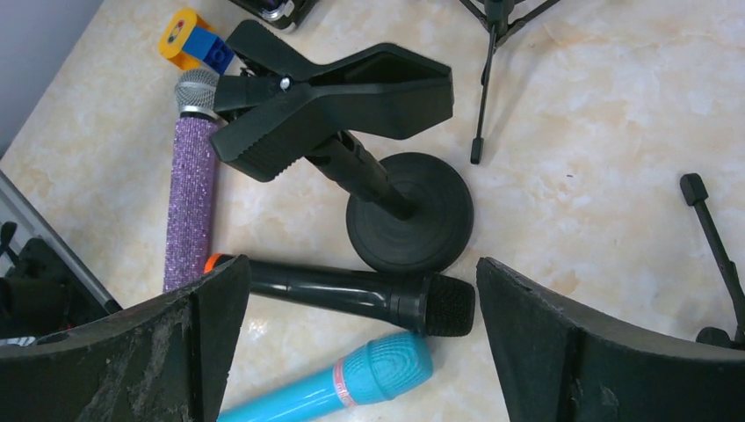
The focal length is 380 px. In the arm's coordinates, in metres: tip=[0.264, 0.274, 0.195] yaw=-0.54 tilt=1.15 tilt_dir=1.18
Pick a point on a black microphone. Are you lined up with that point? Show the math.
Black microphone: at (425, 303)
Spot straight below the gripper: (423, 287)
Error right in the image ≈ 0.002 m
Error up in the image ≈ -0.011 m
Image right, in the arm's axes = (cos(yaw), sin(yaw)) = (cos(-0.54), sin(-0.54)) = (0.858, -0.514)
Image up, in the arm's axes = (-sin(yaw), cos(yaw)) = (0.514, 0.858)
Move = error right · image right + error up · image up = 0.002 · (0.858, -0.514) + (-0.011) · (0.514, 0.858) = (-0.004, -0.010) m
Goal = tip + move = (0.264, 0.274) + (-0.004, -0.010) = (0.260, 0.264) m
Length of the move = √((-0.004)² + (-0.010)²) = 0.011 m
Lined up (within 0.02 m)? 0.011 < 0.02, so yes
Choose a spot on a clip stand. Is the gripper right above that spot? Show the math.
Clip stand: at (291, 105)
Spot straight below the gripper: (423, 287)
Error right in the image ≈ -0.008 m
Error up in the image ≈ 0.044 m
Image right, in the arm's axes = (cos(yaw), sin(yaw)) = (cos(-0.54), sin(-0.54)) = (0.858, -0.514)
Image up, in the arm's axes = (-sin(yaw), cos(yaw)) = (0.514, 0.858)
Move = error right · image right + error up · image up = -0.008 · (0.858, -0.514) + 0.044 · (0.514, 0.858) = (0.016, 0.042) m
Goal = tip + move = (0.264, 0.274) + (0.016, 0.042) = (0.280, 0.316) m
Length of the move = √(0.016² + 0.042²) = 0.045 m
Lined up (within 0.02 m)? 0.045 ≥ 0.02, so no
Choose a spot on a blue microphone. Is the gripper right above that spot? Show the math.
Blue microphone: at (386, 368)
Spot straight below the gripper: (423, 287)
Error right in the image ≈ -0.029 m
Error up in the image ≈ -0.057 m
Image right, in the arm's axes = (cos(yaw), sin(yaw)) = (cos(-0.54), sin(-0.54)) = (0.858, -0.514)
Image up, in the arm's axes = (-sin(yaw), cos(yaw)) = (0.514, 0.858)
Move = error right · image right + error up · image up = -0.029 · (0.858, -0.514) + (-0.057) · (0.514, 0.858) = (-0.054, -0.034) m
Goal = tip + move = (0.264, 0.274) + (-0.054, -0.034) = (0.210, 0.240) m
Length of the move = √((-0.054)² + (-0.034)²) = 0.064 m
Lined up (within 0.02 m)? 0.064 ≥ 0.02, so no
